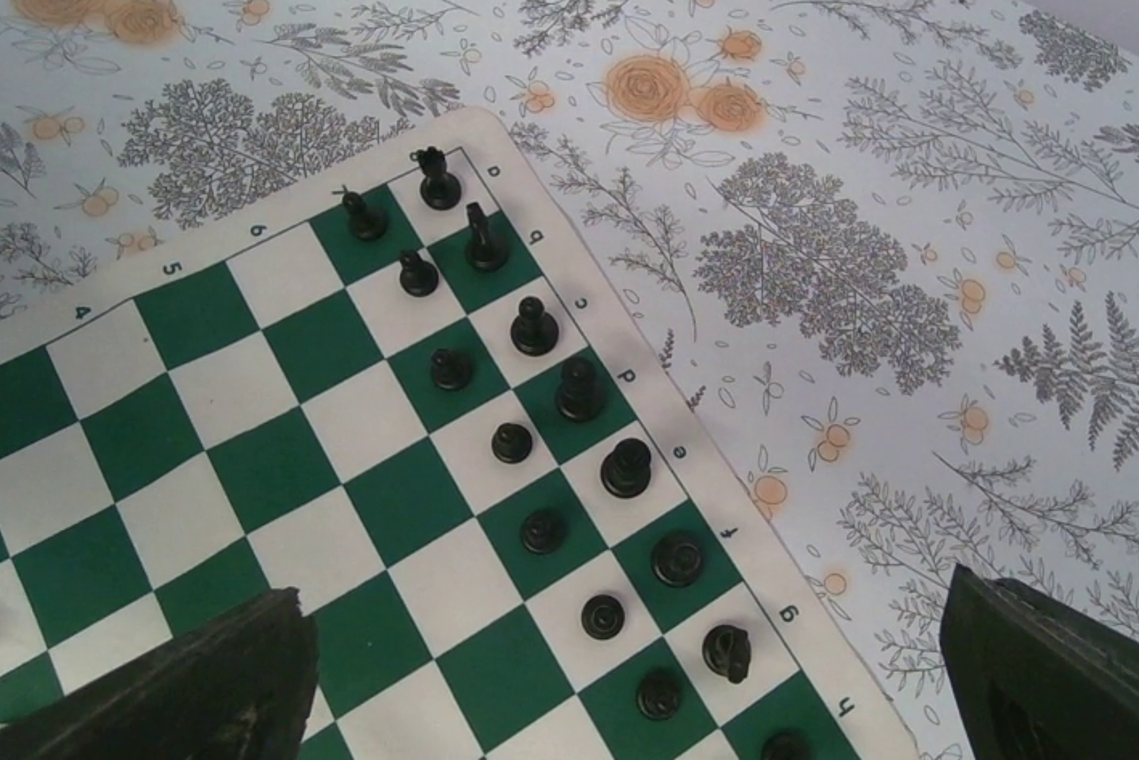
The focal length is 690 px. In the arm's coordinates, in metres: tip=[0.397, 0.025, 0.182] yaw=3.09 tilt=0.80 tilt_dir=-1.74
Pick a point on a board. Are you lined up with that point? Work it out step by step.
Board: pixel (212, 447)
Spot straight below the gripper: (598, 629)
Offset right in the image ≈ -0.150 m
Offset up in the image ≈ 0.064 m
Image right, in the arm's axes = (cos(yaw), sin(yaw)) = (cos(3.09), sin(3.09)) = (-0.999, 0.052)
Image up, in the arm's axes = (-sin(yaw), cos(yaw)) = (-0.052, -0.999)
Move = offset right × image right + offset up × image up = -0.150 × (-0.999, 0.052) + 0.064 × (-0.052, -0.999) = (0.147, -0.072) m
Goal = tip + move = (0.397, 0.025) + (0.147, -0.072) = (0.544, -0.047) m
Distance to move = √(0.147² + (-0.072)²) = 0.164 m
Lined up (within 0.02 m)? 0.164 ≥ 0.02, so no
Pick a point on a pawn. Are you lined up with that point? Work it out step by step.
Pawn: pixel (363, 217)
Spot straight below the gripper: (598, 629)
Offset right in the image ≈ -0.101 m
Offset up in the image ≈ 0.161 m
Image right, in the arm's axes = (cos(yaw), sin(yaw)) = (cos(3.09), sin(3.09)) = (-0.999, 0.052)
Image up, in the arm's axes = (-sin(yaw), cos(yaw)) = (-0.052, -0.999)
Move = offset right × image right + offset up × image up = -0.101 × (-0.999, 0.052) + 0.161 × (-0.052, -0.999) = (0.093, -0.166) m
Goal = tip + move = (0.397, 0.025) + (0.093, -0.166) = (0.490, -0.141) m
Distance to move = √(0.093² + (-0.166)²) = 0.190 m
Lined up (within 0.02 m)? 0.190 ≥ 0.02, so no
